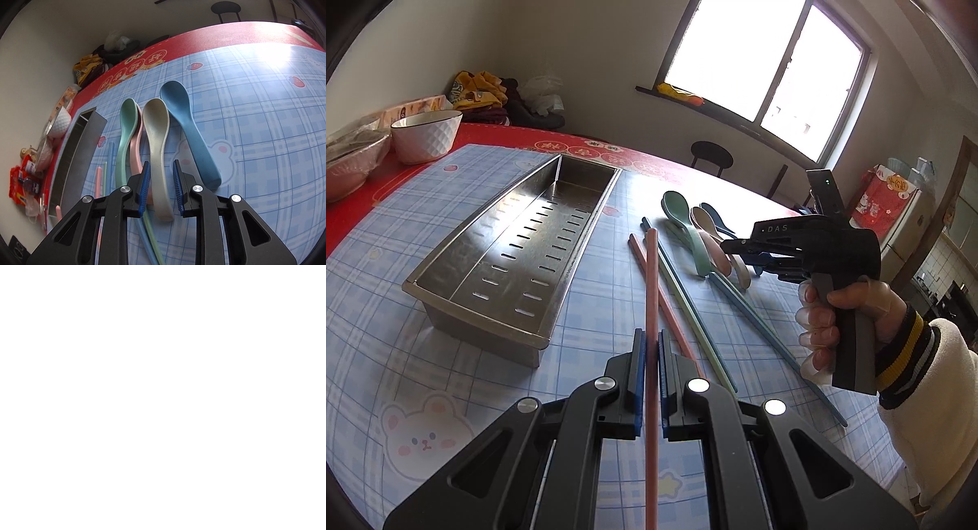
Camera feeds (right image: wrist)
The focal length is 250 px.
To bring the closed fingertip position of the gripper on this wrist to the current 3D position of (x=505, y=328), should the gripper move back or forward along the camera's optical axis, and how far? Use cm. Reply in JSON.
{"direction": "back", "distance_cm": 2.8}

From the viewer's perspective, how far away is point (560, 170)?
1.047ft

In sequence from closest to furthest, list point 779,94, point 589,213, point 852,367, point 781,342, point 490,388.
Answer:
point 490,388 < point 852,367 < point 781,342 < point 589,213 < point 779,94

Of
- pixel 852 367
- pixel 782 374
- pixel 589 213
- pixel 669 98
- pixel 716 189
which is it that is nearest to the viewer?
pixel 852 367

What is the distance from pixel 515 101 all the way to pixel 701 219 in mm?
950

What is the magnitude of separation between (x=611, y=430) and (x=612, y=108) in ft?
4.47

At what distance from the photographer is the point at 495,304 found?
152mm

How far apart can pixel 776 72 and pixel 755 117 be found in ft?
1.25

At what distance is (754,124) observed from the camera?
130.5 centimetres

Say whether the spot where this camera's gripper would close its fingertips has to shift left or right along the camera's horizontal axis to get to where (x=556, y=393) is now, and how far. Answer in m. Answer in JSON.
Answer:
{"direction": "left", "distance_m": 0.053}

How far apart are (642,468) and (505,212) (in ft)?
0.74

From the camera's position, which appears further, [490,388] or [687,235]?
[687,235]

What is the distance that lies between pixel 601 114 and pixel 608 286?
4.042ft

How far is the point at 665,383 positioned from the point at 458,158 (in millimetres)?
454

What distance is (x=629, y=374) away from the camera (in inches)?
3.34

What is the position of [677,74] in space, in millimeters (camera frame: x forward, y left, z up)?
(1095, -159, 1114)

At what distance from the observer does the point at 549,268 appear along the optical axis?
0.646ft

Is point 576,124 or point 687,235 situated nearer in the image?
point 687,235

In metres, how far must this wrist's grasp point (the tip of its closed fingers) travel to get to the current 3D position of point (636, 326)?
0.05

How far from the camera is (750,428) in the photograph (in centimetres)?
6.2

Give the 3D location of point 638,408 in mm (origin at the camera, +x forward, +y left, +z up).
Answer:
(72, 4, -44)

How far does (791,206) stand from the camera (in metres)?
1.57

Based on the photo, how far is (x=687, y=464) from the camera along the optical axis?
11.3 centimetres

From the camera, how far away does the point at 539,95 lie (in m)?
0.82

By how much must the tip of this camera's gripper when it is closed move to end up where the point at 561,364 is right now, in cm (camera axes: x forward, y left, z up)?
(0.9, 5.4, -2.2)

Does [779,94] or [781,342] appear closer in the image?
[781,342]

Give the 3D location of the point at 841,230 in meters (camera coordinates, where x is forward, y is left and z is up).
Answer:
(0.163, -0.160, 0.034)
